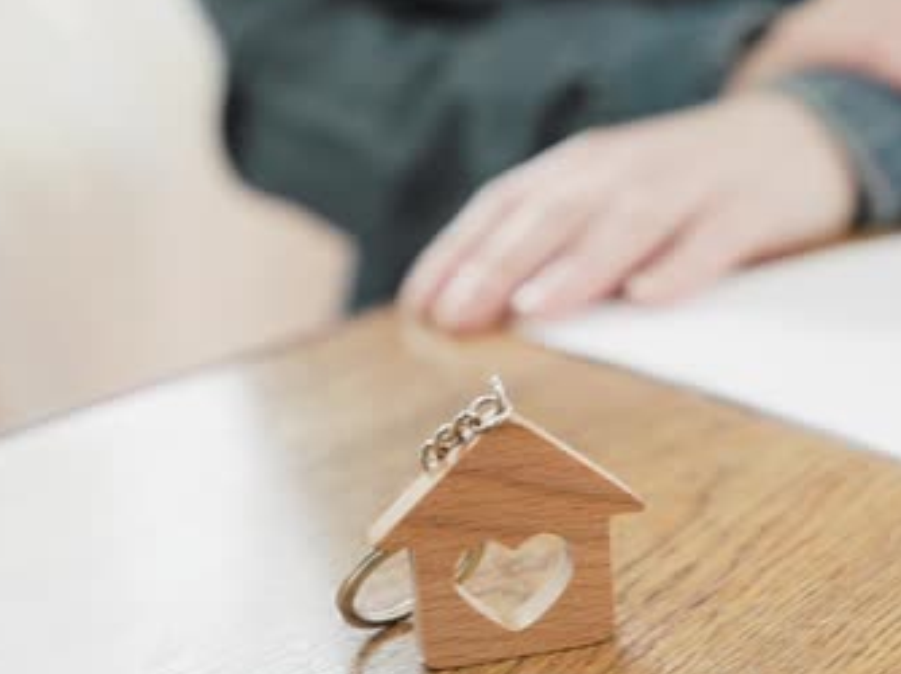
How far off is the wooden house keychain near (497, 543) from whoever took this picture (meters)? 0.401 meters
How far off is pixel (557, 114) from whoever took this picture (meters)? 0.790 meters
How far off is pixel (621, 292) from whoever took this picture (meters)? 0.618 meters
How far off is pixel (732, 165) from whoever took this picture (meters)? 0.653 meters
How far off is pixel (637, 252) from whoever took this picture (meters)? 0.614 meters
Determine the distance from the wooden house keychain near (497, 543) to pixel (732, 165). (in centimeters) 26.8 centimeters
